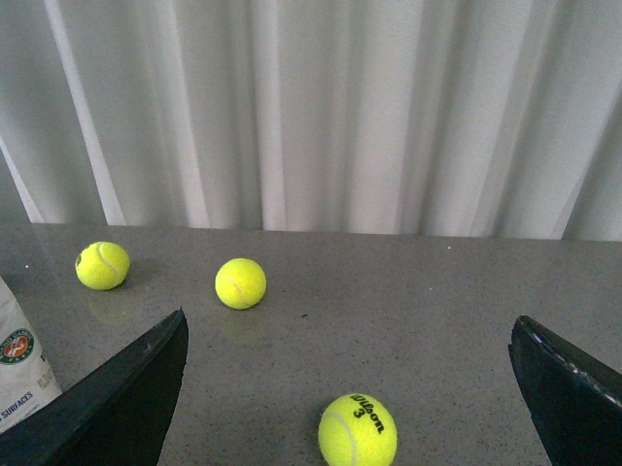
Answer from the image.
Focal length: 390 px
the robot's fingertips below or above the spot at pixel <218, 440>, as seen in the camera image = above
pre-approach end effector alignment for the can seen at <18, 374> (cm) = left by 24.2, down by 17.8
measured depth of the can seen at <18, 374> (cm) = 30.6
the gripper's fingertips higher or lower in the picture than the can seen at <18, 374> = higher
